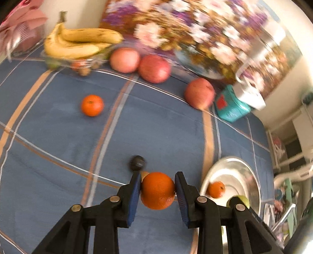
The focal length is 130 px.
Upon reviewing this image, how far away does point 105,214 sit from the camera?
56 mm

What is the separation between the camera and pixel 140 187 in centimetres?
10.4

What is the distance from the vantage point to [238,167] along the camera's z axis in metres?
0.258

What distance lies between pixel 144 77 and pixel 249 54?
1.000 feet

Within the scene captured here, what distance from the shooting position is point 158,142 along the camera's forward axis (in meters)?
0.233

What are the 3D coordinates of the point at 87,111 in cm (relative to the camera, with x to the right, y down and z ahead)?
(-11.6, -2.8, 19.7)

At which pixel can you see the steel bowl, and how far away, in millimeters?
(249, 177), 254 millimeters

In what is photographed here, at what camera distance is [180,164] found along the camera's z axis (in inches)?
8.93

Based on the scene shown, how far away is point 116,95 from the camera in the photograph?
0.253m

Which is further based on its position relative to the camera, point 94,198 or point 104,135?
point 104,135

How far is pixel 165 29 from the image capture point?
257mm

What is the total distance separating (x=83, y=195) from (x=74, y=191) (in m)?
0.014

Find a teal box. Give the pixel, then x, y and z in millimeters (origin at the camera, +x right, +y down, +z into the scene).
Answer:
[230, 107], at (198, -58, 307)

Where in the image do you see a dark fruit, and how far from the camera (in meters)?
(137,162), 0.186 meters

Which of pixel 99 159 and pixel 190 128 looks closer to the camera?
pixel 99 159

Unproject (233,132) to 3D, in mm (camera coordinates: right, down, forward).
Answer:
(229, 12, 337)

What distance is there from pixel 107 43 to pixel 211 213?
33.1 cm

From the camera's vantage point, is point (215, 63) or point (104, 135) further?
point (215, 63)

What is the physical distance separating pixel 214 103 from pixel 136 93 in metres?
0.245

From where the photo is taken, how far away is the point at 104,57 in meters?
0.258
